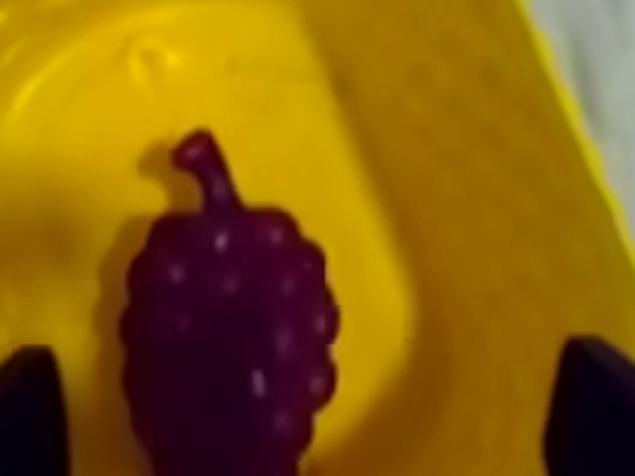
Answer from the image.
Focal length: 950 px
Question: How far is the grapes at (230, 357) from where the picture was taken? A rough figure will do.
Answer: Roughly 29cm

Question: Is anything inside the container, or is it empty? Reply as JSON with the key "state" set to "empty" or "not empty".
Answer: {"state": "not empty"}

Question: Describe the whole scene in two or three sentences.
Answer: A dark purple toy bunch of grapes with a short stem lies in a bright yellow container with sloping sides. The dark tips of the gripper show at the lower left and lower right, and a pale surface is visible in the top right corner. The picture is rather blurry.

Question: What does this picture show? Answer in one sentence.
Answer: It shows a close view of a purple plastic-looking bunch of grapes in a yellow container, with the gripper's dark fingertips on either side.

